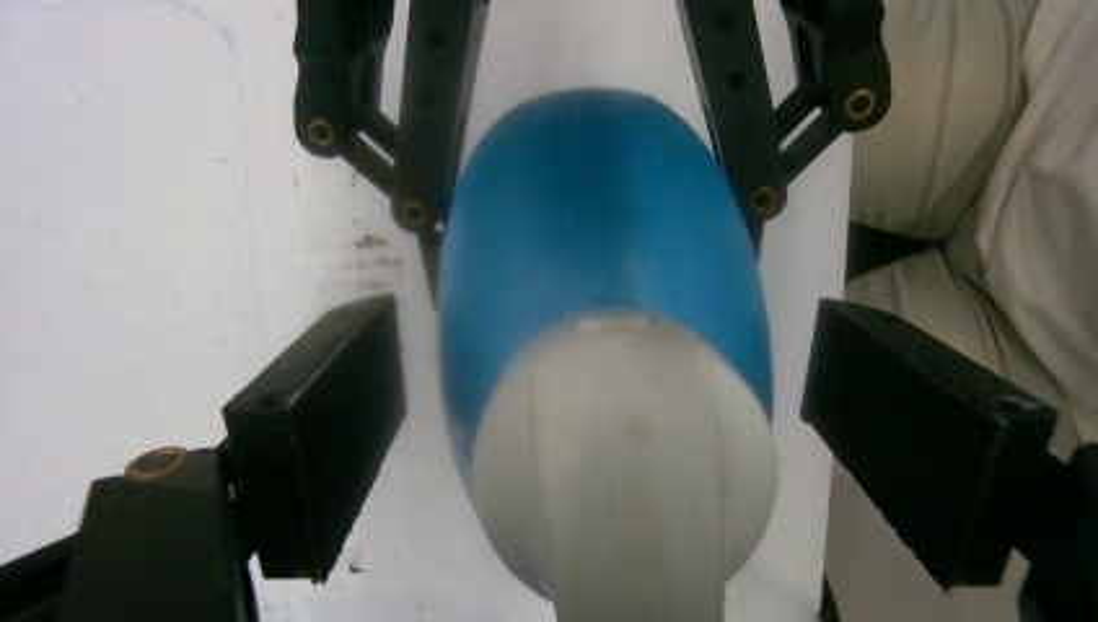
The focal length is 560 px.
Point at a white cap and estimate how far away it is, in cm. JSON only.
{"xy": [627, 470], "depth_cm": 4.9}
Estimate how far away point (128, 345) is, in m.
0.296
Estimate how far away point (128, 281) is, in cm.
29.1
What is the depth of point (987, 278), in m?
0.386
